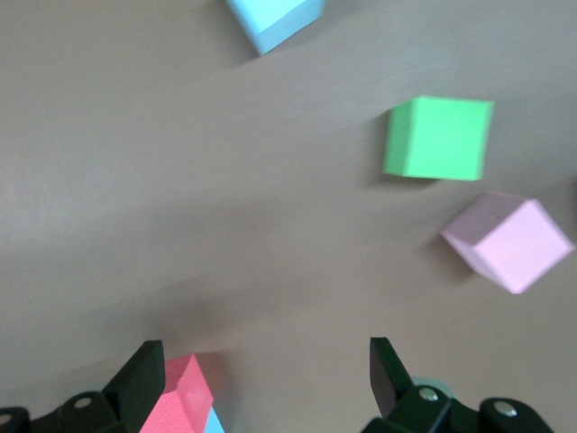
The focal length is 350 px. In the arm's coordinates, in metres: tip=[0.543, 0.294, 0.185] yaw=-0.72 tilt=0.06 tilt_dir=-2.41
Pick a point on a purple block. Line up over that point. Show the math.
Purple block: pixel (508, 238)
Spot straight below the gripper: (278, 245)
Gap right in the picture ≈ 0.193 m
Gap up in the picture ≈ 0.019 m
Picture right, in the arm's axes = (cos(yaw), sin(yaw)) = (cos(-0.72), sin(-0.72)) = (0.752, -0.659)
Picture up, in the arm's axes = (-sin(yaw), cos(yaw)) = (0.659, 0.752)
Move = gap right × picture right + gap up × picture up = 0.193 × (0.752, -0.659) + 0.019 × (0.659, 0.752) = (0.158, -0.113) m
New position = tip + move = (0.543, 0.294) + (0.158, -0.113) = (0.701, 0.181) m
Length of the move = √(0.158² + (-0.113)²) = 0.194 m
Lined up to begin with (within 0.02 m)? 0.194 ≥ 0.02, so no
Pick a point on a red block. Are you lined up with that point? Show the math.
Red block: pixel (181, 410)
Spot straight below the gripper: (278, 245)
Gap right in the picture ≈ -0.089 m
Gap up in the picture ≈ -0.137 m
Picture right, in the arm's axes = (cos(yaw), sin(yaw)) = (cos(-0.72), sin(-0.72)) = (0.752, -0.659)
Picture up, in the arm's axes = (-sin(yaw), cos(yaw)) = (0.659, 0.752)
Move = gap right × picture right + gap up × picture up = -0.089 × (0.752, -0.659) + (-0.137) × (0.659, 0.752) = (-0.157, -0.044) m
New position = tip + move = (0.543, 0.294) + (-0.157, -0.044) = (0.386, 0.250) m
Length of the move = √((-0.157)² + (-0.044)²) = 0.163 m
Lined up (within 0.02 m)? 0.163 ≥ 0.02, so no
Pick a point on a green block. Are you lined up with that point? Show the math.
Green block: pixel (437, 134)
Spot straight below the gripper: (278, 245)
Gap right in the picture ≈ 0.129 m
Gap up in the picture ≈ 0.103 m
Picture right, in the arm's axes = (cos(yaw), sin(yaw)) = (cos(-0.72), sin(-0.72)) = (0.752, -0.659)
Picture up, in the arm's axes = (-sin(yaw), cos(yaw)) = (0.659, 0.752)
Move = gap right × picture right + gap up × picture up = 0.129 × (0.752, -0.659) + 0.103 × (0.659, 0.752) = (0.165, -0.008) m
New position = tip + move = (0.543, 0.294) + (0.165, -0.008) = (0.708, 0.286) m
Length of the move = √(0.165² + (-0.008)²) = 0.165 m
Lined up (within 0.02 m)? 0.165 ≥ 0.02, so no
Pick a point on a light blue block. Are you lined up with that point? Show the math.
Light blue block: pixel (269, 22)
Spot straight below the gripper: (278, 245)
Gap right in the picture ≈ -0.003 m
Gap up in the picture ≈ 0.185 m
Picture right, in the arm's axes = (cos(yaw), sin(yaw)) = (cos(-0.72), sin(-0.72)) = (0.752, -0.659)
Picture up, in the arm's axes = (-sin(yaw), cos(yaw)) = (0.659, 0.752)
Move = gap right × picture right + gap up × picture up = -0.003 × (0.752, -0.659) + 0.185 × (0.659, 0.752) = (0.120, 0.141) m
New position = tip + move = (0.543, 0.294) + (0.120, 0.141) = (0.663, 0.435) m
Length of the move = √(0.120² + 0.141²) = 0.185 m
Lined up (within 0.02 m)? 0.185 ≥ 0.02, so no
